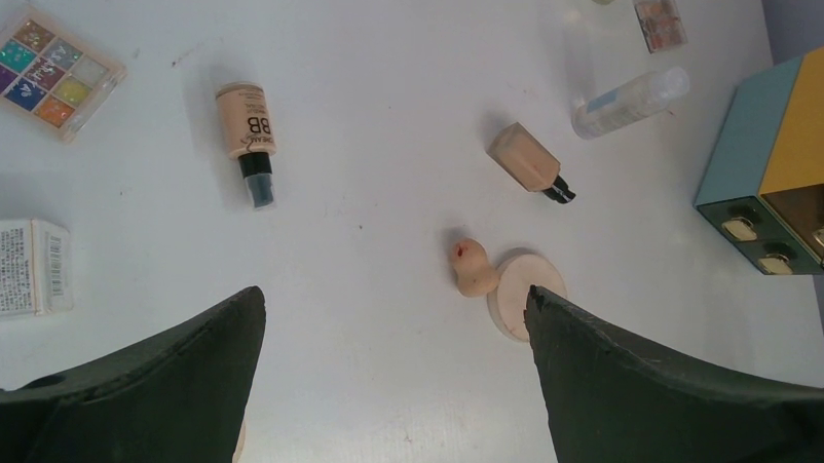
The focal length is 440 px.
Operator: Suppose the right side of the image were blacked out. Would the colourful palette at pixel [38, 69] be hidden?
Robot: no
Operator: Taking leftward in the camera view as positive, is the sideways position of the colourful palette minus that of the gripper positive or negative?
Robot: positive
